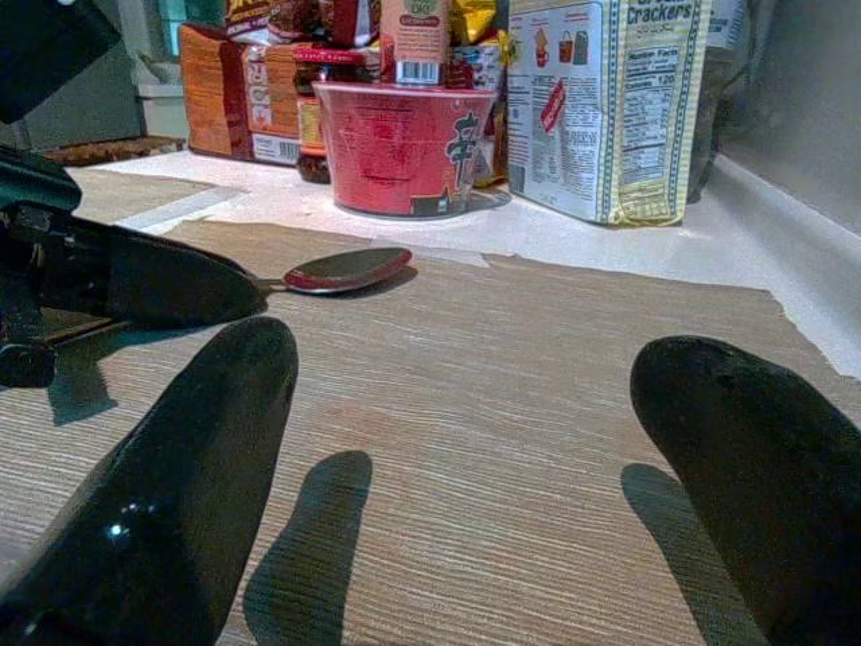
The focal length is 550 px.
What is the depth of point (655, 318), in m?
0.232
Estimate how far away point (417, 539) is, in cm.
11.7
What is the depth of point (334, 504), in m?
0.125
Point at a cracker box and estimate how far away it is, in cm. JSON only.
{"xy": [622, 101], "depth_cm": 34.6}
